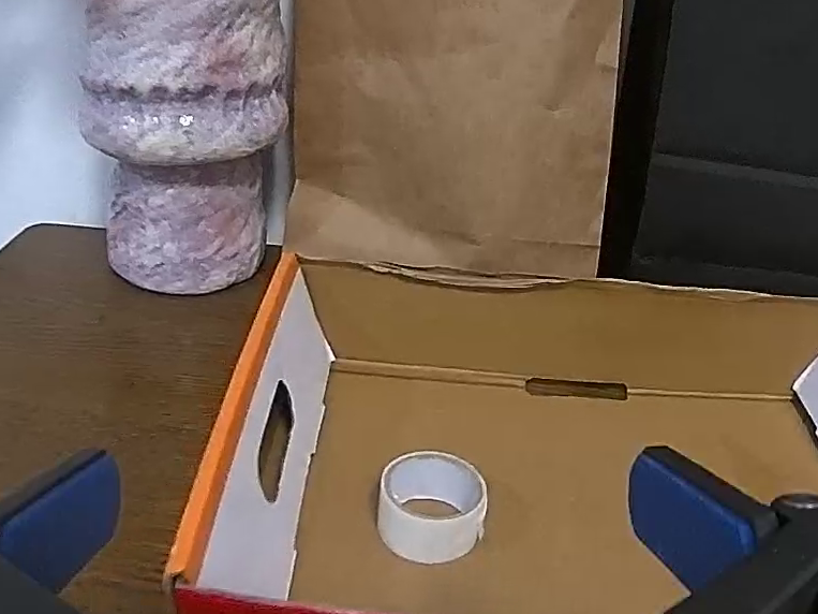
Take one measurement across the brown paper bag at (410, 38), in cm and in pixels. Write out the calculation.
Real span ≈ 20.5 cm
Endpoints: (295, 28), (616, 56)
Span in the image = √((616 - 295)² + (56 - 28)²) = 322 px
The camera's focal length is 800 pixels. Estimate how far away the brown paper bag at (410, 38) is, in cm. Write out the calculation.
Distance from the camera = focal length · real span / span in the image = 800 · 20.5 / 322 = 50.9 cm
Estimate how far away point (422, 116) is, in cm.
49.0
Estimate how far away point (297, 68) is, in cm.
51.1
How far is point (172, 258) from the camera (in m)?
0.500
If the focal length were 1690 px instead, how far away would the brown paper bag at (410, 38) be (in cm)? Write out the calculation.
Distance from the camera = focal length · real span / span in the image = 1690 · 20.5 / 322 = 107.6 cm
